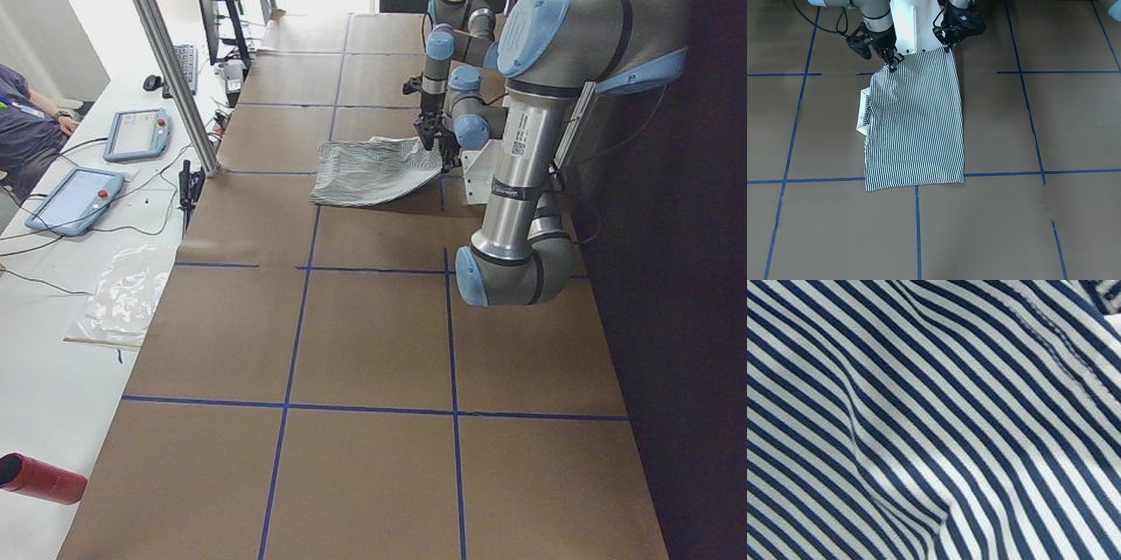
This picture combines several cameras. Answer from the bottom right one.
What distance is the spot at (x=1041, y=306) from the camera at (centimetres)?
19.3 centimetres
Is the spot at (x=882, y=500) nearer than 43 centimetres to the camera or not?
yes
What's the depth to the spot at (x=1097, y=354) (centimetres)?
18.8 centimetres
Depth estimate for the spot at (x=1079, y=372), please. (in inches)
7.5 inches
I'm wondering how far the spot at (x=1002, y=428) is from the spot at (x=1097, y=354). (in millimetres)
38 millimetres
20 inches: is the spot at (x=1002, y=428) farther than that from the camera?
no
